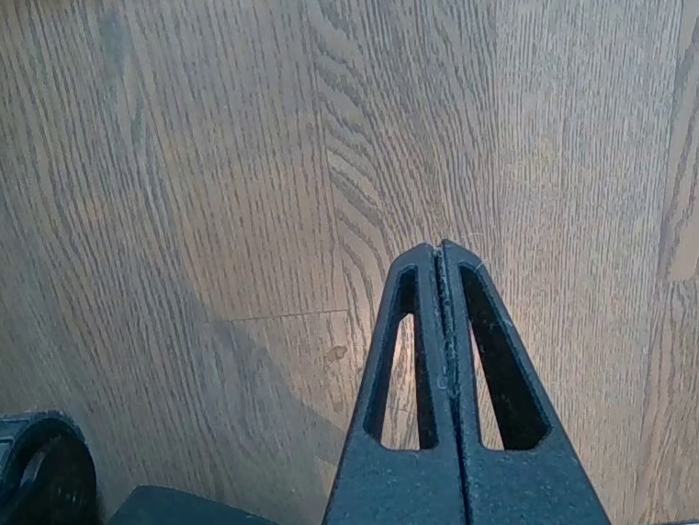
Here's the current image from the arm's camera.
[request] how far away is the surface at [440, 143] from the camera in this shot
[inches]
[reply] 17.1
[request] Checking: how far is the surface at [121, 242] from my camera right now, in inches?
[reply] 19.1
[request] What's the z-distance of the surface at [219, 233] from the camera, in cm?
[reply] 47.5
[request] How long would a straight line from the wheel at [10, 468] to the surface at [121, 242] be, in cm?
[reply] 18.8
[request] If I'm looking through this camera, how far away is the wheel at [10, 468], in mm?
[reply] 454
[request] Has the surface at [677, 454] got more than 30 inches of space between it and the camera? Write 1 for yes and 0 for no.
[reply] 0
